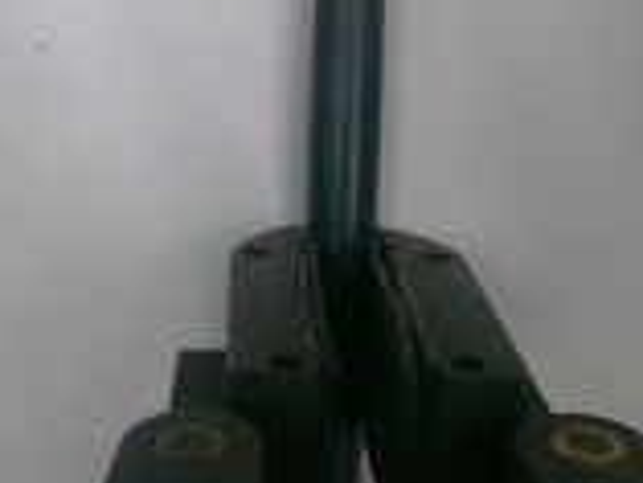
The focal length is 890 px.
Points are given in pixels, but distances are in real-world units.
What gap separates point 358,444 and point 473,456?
22 mm

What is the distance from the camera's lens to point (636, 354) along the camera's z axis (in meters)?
0.112

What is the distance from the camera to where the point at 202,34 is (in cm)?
10.2

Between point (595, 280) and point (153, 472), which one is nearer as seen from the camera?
point (153, 472)

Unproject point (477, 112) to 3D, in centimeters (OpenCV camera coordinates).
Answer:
(1.8, -1.5, 10.6)

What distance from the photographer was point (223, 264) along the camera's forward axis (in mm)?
107

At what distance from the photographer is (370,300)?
0.090 metres

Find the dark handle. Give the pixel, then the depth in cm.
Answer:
(346,104), 9.9 cm

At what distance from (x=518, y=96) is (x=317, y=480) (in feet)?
0.177

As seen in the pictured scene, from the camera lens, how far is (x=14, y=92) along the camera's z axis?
0.101 meters

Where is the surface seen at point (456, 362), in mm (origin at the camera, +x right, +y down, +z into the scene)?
(11, 10, 75)

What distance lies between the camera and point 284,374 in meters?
0.073

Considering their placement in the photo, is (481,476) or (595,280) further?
(595,280)

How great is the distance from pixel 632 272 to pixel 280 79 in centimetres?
4.8

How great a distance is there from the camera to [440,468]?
0.074m

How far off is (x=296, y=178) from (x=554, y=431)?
4.1cm

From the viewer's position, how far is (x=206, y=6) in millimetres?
101
